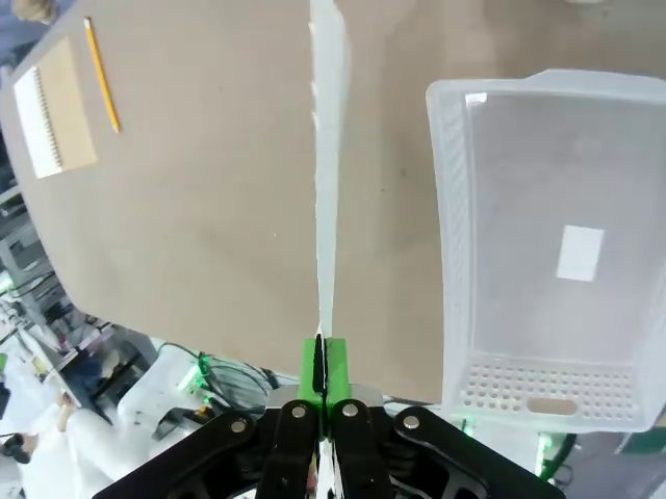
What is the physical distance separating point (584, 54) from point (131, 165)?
51.2cm

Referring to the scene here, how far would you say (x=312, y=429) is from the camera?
0.297 ft

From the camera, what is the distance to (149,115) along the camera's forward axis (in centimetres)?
38.8

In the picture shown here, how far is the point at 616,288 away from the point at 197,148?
440 mm

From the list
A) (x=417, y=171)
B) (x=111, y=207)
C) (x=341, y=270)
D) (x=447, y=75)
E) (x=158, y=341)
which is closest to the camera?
(x=447, y=75)

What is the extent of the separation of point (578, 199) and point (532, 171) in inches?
1.74

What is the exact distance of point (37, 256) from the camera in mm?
1911

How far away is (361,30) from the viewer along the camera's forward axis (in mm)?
255

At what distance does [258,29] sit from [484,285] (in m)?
0.305

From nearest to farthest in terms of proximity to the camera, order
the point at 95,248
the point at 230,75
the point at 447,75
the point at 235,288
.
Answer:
the point at 447,75 < the point at 230,75 < the point at 235,288 < the point at 95,248

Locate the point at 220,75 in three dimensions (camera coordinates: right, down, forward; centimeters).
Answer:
(-11.0, -17.8, 32.5)

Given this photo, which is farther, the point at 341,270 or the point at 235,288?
the point at 235,288

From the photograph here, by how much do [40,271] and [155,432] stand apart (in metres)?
1.738

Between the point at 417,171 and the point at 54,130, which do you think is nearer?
the point at 417,171

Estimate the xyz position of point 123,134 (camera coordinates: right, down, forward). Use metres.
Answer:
(-0.274, -0.162, 0.423)

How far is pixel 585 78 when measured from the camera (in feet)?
0.499

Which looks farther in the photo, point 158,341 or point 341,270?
point 158,341

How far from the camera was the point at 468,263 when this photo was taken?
30.9cm

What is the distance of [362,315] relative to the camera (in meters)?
0.409

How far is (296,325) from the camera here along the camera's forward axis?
46.6 centimetres

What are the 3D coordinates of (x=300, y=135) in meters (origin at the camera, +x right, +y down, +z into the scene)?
(-0.030, -0.111, 0.327)

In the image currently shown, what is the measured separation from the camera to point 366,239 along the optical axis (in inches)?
14.04

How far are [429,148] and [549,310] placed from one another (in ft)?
0.602
